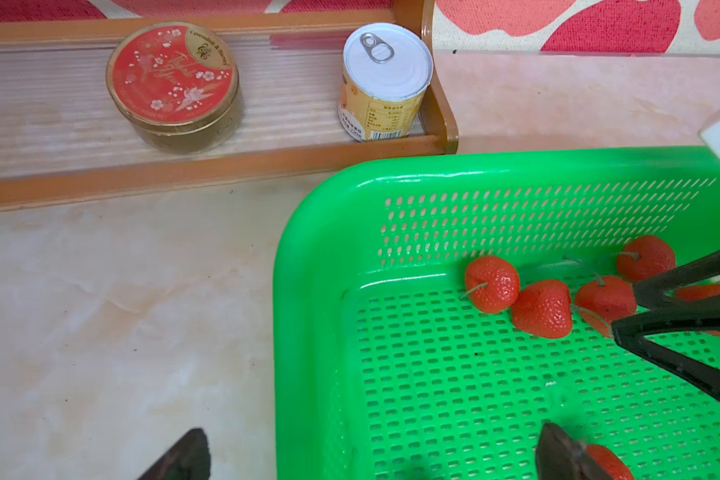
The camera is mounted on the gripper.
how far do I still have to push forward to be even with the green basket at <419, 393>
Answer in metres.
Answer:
~0.115m
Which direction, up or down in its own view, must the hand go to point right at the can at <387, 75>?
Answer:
up
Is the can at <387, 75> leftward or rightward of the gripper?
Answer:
right
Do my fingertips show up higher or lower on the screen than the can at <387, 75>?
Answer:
lower
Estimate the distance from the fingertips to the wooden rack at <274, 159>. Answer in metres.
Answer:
~0.240m
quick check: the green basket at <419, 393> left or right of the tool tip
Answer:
right
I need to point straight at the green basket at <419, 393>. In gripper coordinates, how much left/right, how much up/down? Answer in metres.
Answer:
right 0.035m, down 0.114m
